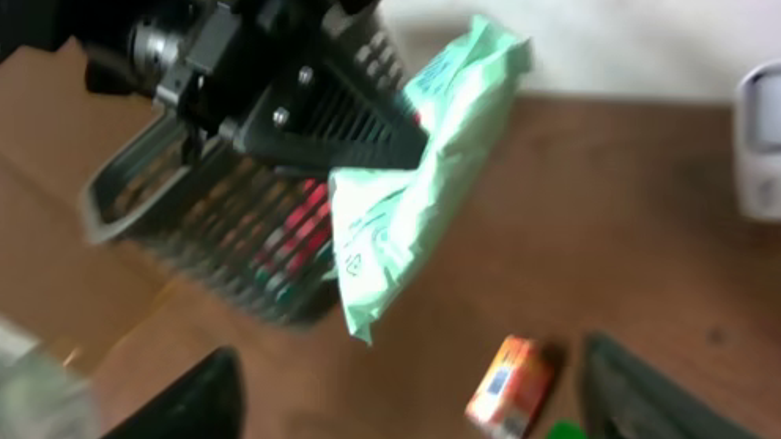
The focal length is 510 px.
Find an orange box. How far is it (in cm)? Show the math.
Pixel: (503, 408)
Endpoints: (488, 434), (538, 346)
Size in pixels = √((538 − 488)² + (434 − 346)²) = 101 px
True size ≈ 8.3 cm
Distance from the camera = focal length × true size ÷ size in pixels = 510 × 8.3 ÷ 101 = 41.9 cm
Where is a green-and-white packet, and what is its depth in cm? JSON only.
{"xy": [394, 205], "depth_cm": 19.9}
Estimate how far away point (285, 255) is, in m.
0.61
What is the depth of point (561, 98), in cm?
73.5
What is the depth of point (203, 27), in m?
0.20
